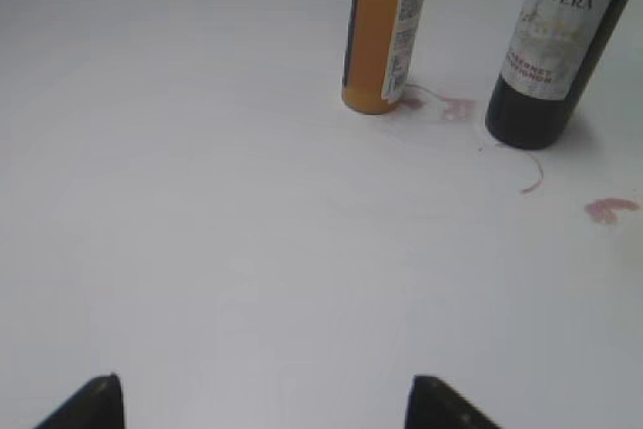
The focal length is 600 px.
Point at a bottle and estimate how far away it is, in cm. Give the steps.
Pixel: (567, 19)
Edges: (513, 36), (591, 72)
Size in pixels = √((591 - 513)² + (72 - 36)²) = 86 px
Physical size ≈ 5.8 cm
Depth = focal length × physical size / size in pixels = 600 × 5.8 / 86 = 40.5 cm
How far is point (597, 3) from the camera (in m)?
0.37
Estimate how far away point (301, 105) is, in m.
0.51
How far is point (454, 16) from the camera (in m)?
0.59
